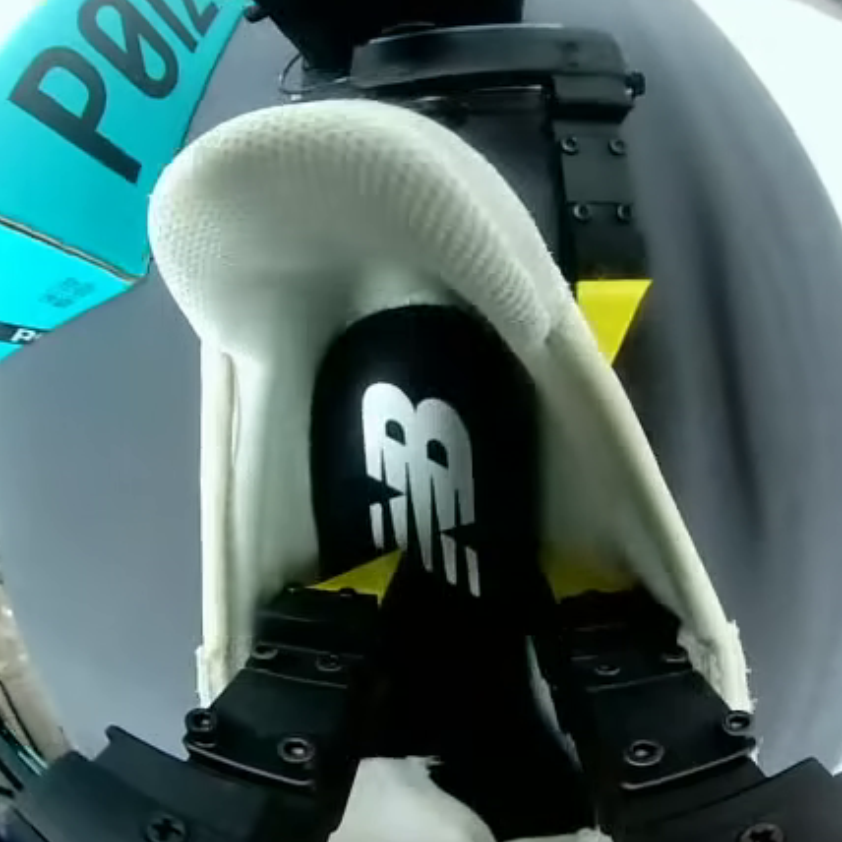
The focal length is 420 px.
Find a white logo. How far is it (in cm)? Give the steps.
Position in the image: (418, 447)
Edge pixels: (385, 484), (470, 480)
Apparent size = sqrt((470 - 385)^2 + (484 - 480)^2) = 85 px
Physical size: about 2.3 cm
Depth = focal length * physical size / apparent size = 420 * 2.3 / 85 = 11.4 cm
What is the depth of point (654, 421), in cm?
13.7
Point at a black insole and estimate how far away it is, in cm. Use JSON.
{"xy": [425, 408], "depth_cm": 10.6}
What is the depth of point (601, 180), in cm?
9.7
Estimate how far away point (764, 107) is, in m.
0.147
